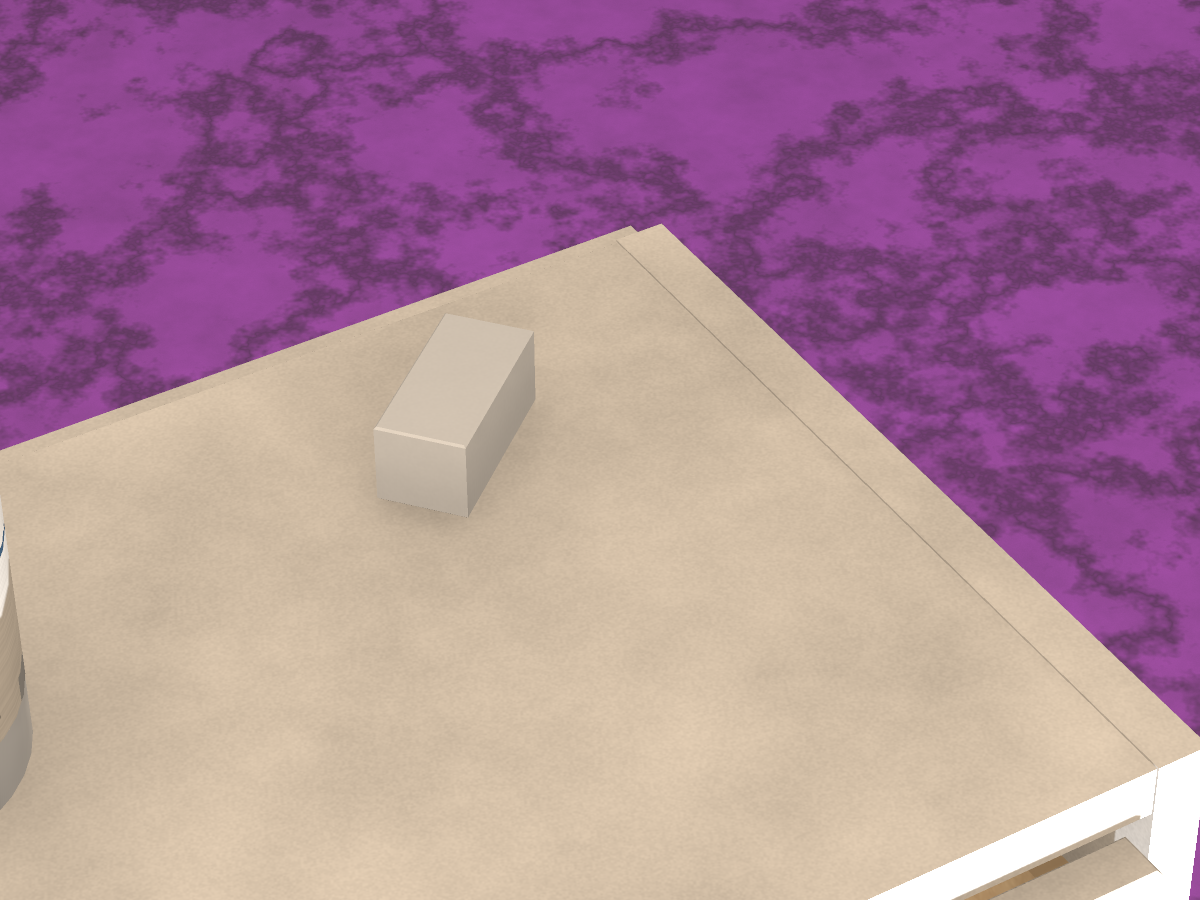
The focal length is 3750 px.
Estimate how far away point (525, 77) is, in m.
3.102
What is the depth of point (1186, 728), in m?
0.713
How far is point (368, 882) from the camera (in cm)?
68.4
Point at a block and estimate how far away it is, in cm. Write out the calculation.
Pixel: (455, 415)
Edge pixels: (402, 384), (508, 444)
Apparent span = sqrt((508 - 402)^2 + (444 - 384)^2) = 122 px
True span ≈ 2.6 cm
Distance from the camera = focal length * true span / apparent span = 3750 * 2.6 / 122 = 79.9 cm
